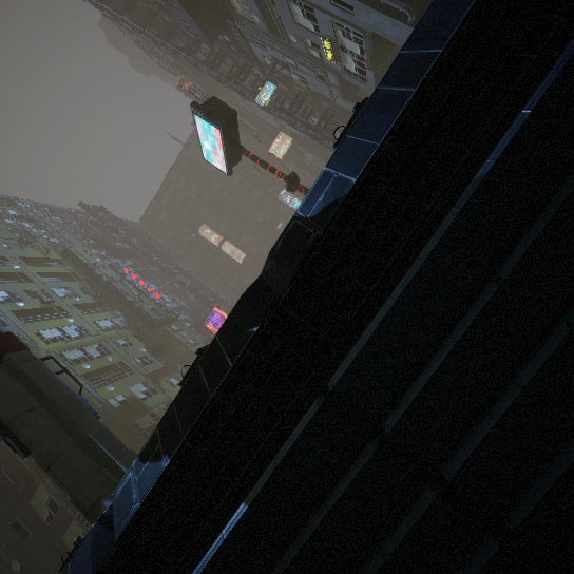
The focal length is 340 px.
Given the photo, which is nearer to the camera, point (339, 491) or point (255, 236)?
point (339, 491)

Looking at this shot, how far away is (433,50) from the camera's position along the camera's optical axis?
4.88 meters

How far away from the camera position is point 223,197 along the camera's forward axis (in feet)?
230

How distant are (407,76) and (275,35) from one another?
21850 mm

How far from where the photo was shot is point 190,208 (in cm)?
7224

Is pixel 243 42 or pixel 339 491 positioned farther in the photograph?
pixel 243 42

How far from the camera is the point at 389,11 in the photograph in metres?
13.5

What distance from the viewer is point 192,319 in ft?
164

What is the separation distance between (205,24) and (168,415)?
1168 inches

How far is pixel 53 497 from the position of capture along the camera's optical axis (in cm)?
2168

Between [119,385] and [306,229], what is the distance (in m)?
30.7

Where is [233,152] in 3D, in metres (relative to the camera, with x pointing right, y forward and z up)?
(-2.85, 17.92, 7.26)

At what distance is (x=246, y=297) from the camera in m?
6.33

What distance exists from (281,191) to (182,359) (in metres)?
35.6

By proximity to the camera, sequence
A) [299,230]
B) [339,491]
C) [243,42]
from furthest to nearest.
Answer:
[243,42]
[299,230]
[339,491]

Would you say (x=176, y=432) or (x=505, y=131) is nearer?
(x=505, y=131)

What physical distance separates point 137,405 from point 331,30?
30864mm

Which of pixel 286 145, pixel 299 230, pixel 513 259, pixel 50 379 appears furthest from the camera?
pixel 286 145

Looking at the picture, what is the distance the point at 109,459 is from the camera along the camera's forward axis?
37.5 feet

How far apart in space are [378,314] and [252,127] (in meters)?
56.1

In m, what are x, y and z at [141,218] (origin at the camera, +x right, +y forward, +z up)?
(-32.04, 75.76, 15.23)

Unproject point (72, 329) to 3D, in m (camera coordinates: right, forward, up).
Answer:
(-20.48, 33.71, -3.99)

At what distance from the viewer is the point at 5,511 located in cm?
2160
